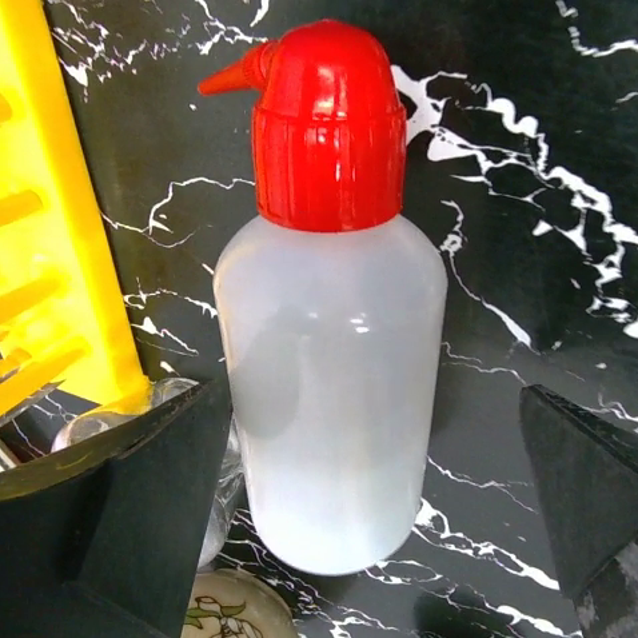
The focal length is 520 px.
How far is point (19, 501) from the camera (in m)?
0.060
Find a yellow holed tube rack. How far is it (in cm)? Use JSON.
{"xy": [32, 247], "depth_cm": 19.6}
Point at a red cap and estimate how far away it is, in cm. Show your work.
Pixel: (329, 114)
Endpoints: (277, 42), (369, 226)
Apparent size = √((369 - 277)² + (226 - 42)²) = 206 px
Actual size ≈ 4.0 cm
Distance = focal length × actual size / apparent size = 520 × 4.0 / 206 = 10.1 cm
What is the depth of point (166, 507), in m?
0.101
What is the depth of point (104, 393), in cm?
23.4
